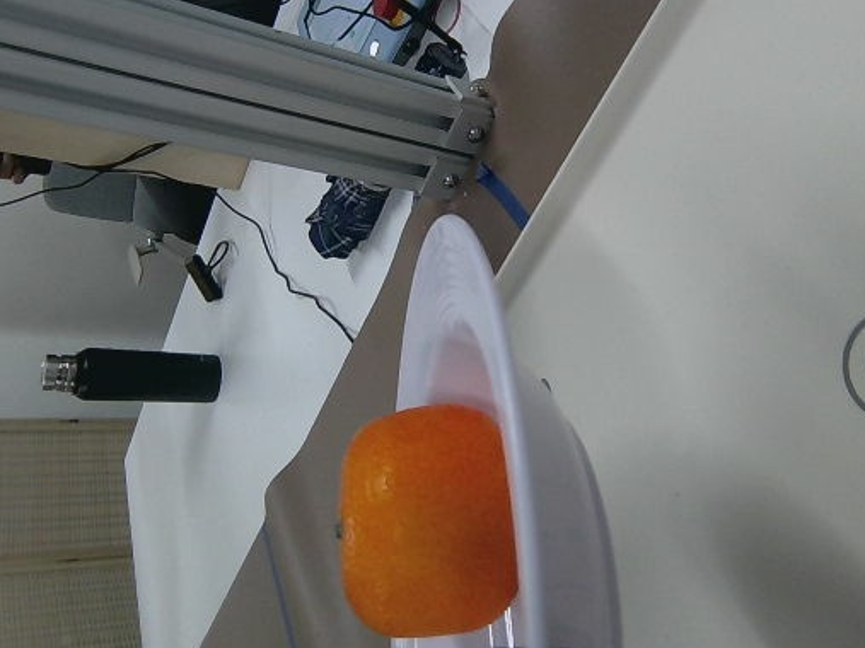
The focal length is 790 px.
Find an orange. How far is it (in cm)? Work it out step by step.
Location: (423, 507)
Endpoints: (414, 410), (435, 634)
Size in pixels = √((435 - 414)² + (634 - 410)²) = 225 px
Actual size ≈ 5.4 cm
Depth = focal length × actual size / size in pixels = 790 × 5.4 / 225 = 19.0 cm
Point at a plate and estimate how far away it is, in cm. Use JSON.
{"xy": [458, 358], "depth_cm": 25.7}
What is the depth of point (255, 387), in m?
1.036
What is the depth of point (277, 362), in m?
0.985
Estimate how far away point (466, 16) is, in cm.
70.3
